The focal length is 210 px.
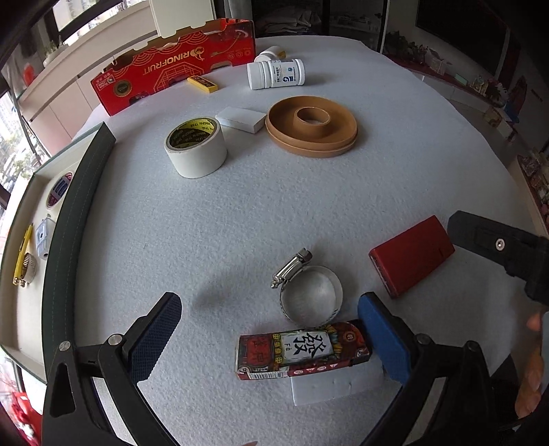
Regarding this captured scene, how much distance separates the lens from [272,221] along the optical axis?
5.38 inches

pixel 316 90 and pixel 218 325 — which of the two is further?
pixel 316 90

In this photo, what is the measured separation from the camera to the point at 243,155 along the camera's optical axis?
16.6 cm

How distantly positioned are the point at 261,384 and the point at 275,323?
3.7 cm

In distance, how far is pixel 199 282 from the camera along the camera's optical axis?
0.397 feet

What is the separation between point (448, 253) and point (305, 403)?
0.435ft

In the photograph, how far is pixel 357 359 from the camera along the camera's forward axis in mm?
80

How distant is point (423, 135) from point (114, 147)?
14.96 inches

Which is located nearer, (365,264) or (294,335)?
(294,335)

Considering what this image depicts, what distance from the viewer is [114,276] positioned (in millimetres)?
124

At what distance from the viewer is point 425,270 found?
10.5cm

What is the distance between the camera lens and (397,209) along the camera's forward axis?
13.6 cm

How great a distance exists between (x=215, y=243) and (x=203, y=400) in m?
0.10

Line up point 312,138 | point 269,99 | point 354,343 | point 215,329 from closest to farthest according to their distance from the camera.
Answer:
1. point 354,343
2. point 215,329
3. point 312,138
4. point 269,99

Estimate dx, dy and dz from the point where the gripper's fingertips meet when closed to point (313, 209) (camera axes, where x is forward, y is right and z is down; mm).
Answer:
(9, 30, -52)

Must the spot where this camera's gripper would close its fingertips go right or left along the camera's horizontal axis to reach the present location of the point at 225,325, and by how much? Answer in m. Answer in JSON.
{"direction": "left", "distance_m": 0.025}

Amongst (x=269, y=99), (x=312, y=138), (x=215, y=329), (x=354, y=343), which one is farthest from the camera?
(x=269, y=99)

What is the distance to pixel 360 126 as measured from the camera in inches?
7.09

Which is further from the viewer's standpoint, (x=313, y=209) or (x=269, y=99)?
(x=269, y=99)

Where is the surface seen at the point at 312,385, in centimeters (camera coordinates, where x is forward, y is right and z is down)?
(8.4, 2.1, 7.5)

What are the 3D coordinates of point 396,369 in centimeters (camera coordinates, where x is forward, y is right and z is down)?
(5.9, 5.0, 5.3)

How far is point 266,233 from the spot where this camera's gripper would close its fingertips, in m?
0.04

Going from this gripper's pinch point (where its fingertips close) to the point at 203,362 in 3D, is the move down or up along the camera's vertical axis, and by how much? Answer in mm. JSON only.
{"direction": "down", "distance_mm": 38}

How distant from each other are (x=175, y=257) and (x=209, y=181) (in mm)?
64

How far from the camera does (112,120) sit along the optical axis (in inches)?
9.49

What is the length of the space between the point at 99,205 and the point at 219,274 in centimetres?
15.0

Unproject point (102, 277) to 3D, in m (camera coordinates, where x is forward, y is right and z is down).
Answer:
(0.124, -0.130, 0.033)
